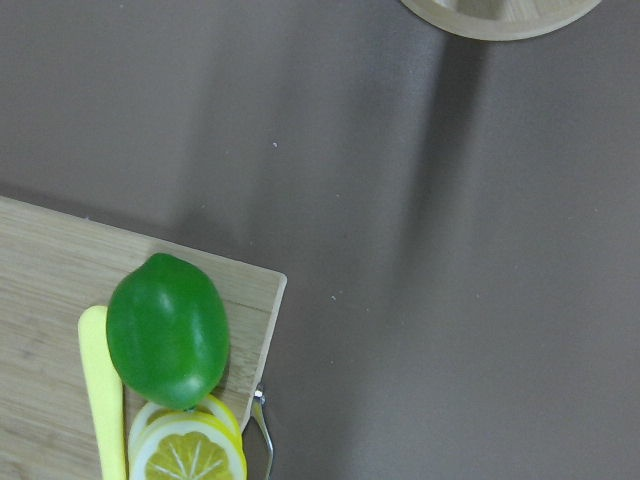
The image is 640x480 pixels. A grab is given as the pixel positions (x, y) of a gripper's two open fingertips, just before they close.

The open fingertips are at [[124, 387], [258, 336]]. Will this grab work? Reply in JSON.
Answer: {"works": true}

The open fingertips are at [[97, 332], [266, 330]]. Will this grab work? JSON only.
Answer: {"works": true}

